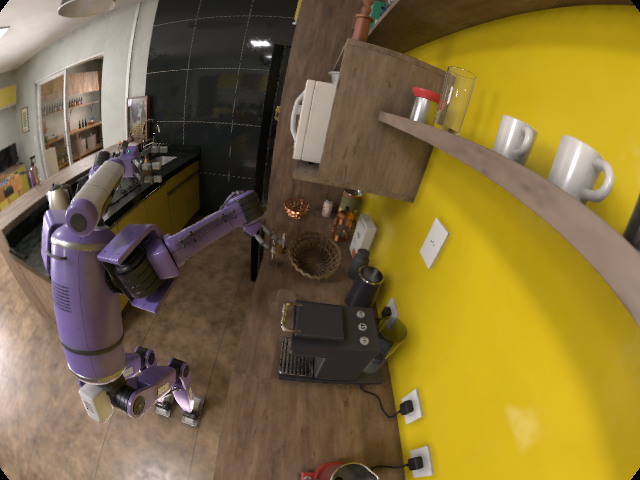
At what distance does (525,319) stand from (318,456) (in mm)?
569

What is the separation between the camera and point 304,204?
57.62 inches

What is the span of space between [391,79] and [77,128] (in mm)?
7524

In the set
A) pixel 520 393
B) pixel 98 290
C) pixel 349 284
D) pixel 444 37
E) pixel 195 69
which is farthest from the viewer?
pixel 195 69

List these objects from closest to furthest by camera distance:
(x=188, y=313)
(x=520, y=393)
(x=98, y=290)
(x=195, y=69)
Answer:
(x=520, y=393) < (x=98, y=290) < (x=188, y=313) < (x=195, y=69)

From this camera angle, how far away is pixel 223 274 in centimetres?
207.8

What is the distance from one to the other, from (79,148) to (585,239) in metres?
7.308

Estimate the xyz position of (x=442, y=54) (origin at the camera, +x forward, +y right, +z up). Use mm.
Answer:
(561, 422, 639)

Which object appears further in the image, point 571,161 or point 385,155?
point 385,155

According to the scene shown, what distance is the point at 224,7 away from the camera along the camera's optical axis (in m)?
1.407

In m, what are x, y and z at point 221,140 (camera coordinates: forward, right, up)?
(2.257, -1.066, 1.077)

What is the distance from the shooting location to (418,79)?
1.736 feet

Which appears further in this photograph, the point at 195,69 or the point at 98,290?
the point at 195,69

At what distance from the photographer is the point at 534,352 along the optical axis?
225 millimetres

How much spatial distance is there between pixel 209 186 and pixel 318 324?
2548mm

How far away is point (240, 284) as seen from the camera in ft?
6.653

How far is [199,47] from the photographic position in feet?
5.388

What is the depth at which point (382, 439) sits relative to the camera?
0.484 m

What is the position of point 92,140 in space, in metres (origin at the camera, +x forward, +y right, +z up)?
(3.843, -6.119, 2.676)

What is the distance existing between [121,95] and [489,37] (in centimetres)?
346.9

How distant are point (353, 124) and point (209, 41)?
2.311 meters

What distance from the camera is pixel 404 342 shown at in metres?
0.645

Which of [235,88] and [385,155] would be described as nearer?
[385,155]
